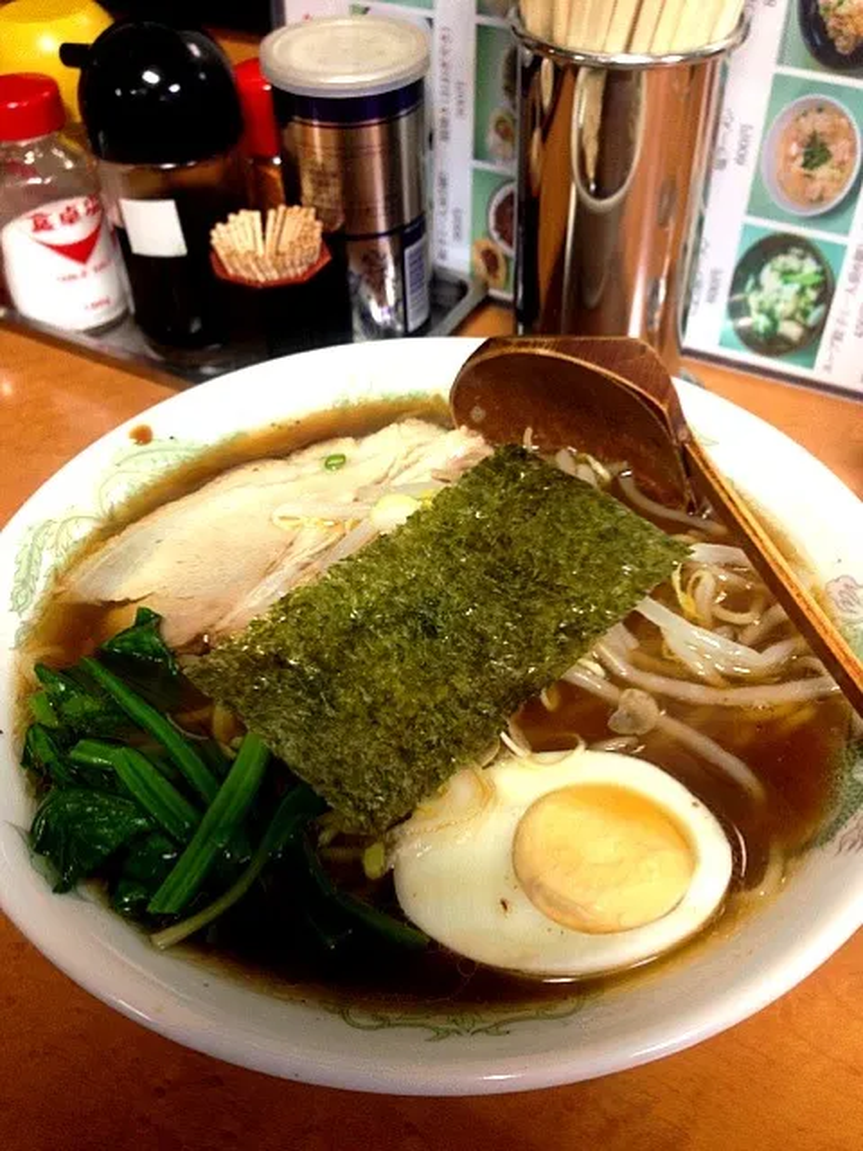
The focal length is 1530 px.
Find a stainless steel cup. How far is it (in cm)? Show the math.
Location: (612, 186)
Edge pixels: (594, 333), (626, 56)
Span in the image = sqrt((626 - 594)^2 + (333 - 56)^2) = 279 px
Actual span: about 10.1 cm
Distance from the camera = focal length * actual span / span in the image = 1530 * 10.1 / 279 = 55.4 cm
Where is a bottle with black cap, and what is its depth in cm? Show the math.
Location: (166, 171)
Edge pixels: (144, 20), (191, 358)
Span in the image = sqrt((191 - 144)^2 + (358 - 20)^2) = 341 px
Actual span: about 13.5 cm
Distance from the camera = focal length * actual span / span in the image = 1530 * 13.5 / 341 = 60.6 cm
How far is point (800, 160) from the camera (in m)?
0.579
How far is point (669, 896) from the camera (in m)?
0.432
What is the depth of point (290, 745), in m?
0.438
